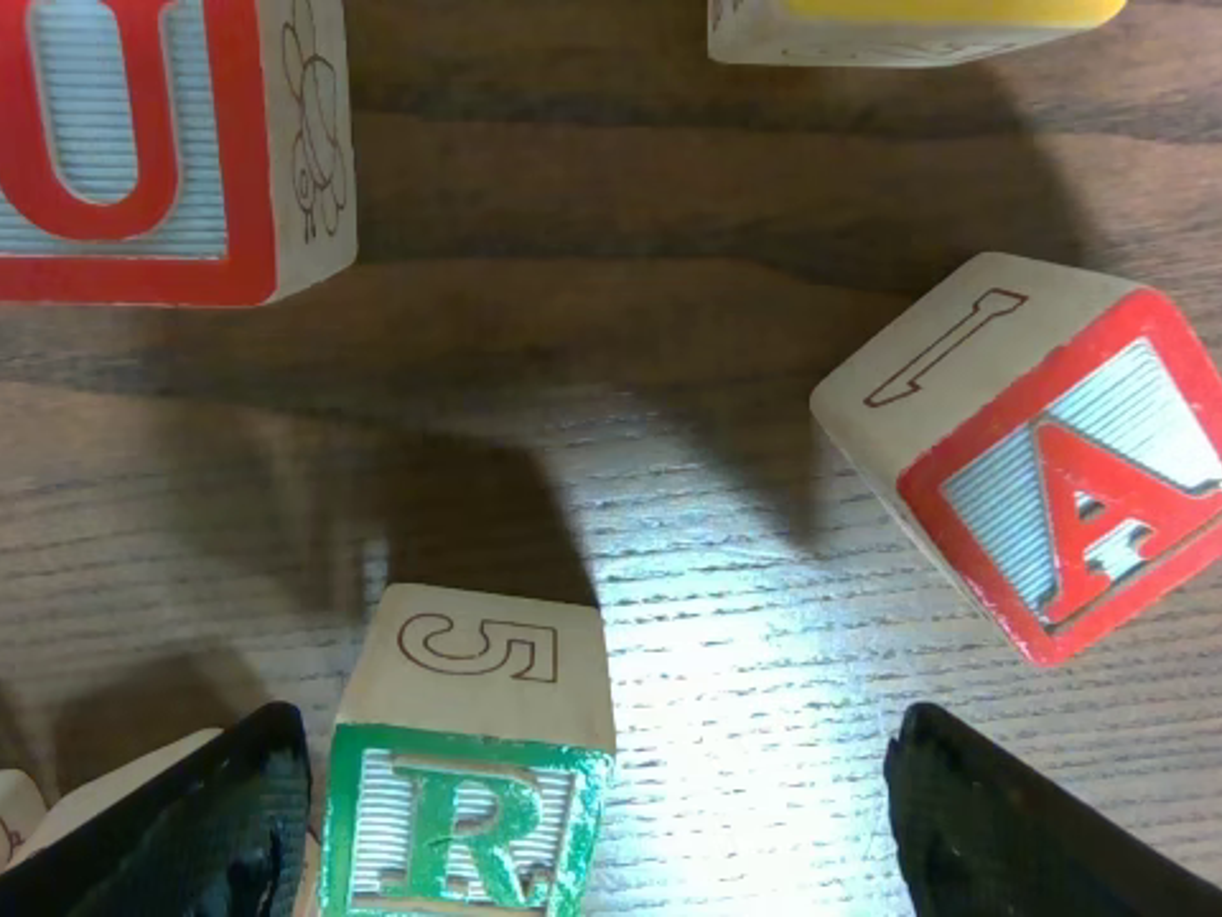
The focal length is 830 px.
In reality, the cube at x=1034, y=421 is three centimetres wide.
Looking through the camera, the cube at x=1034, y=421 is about eight centimetres away.
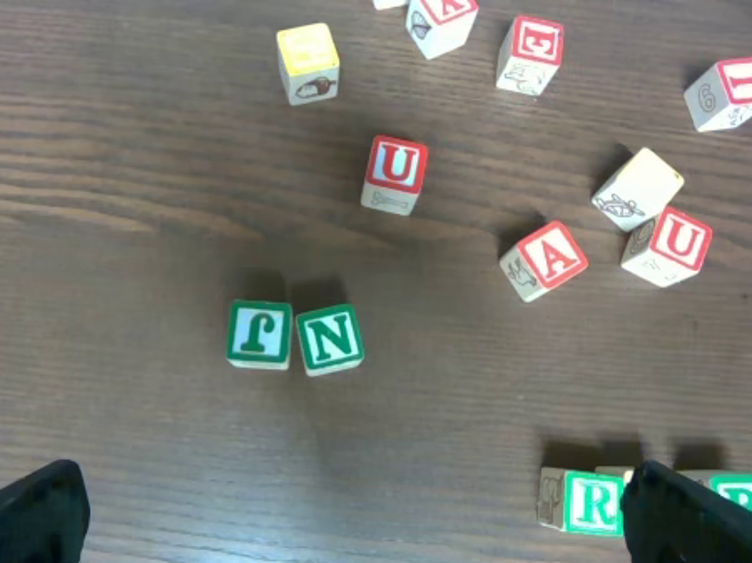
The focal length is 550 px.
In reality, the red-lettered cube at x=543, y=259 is four centimetres wide.
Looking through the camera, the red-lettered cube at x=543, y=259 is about twenty-nine centimetres away.
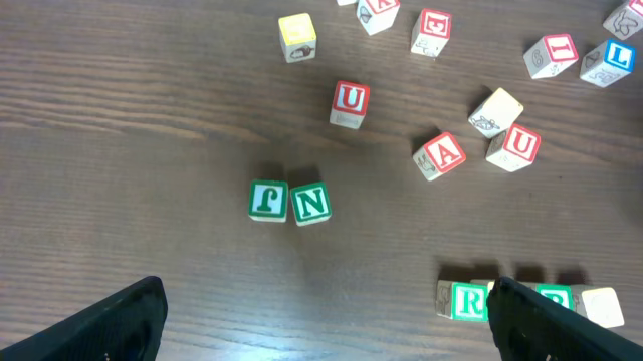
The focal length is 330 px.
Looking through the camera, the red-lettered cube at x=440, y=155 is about twenty-nine centimetres away.
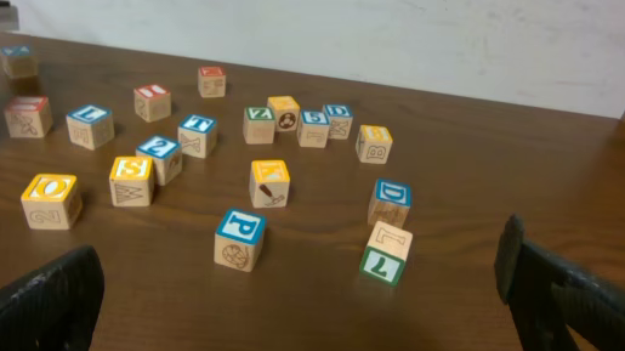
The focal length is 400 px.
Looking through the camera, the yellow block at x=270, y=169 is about thirty-four centimetres away.
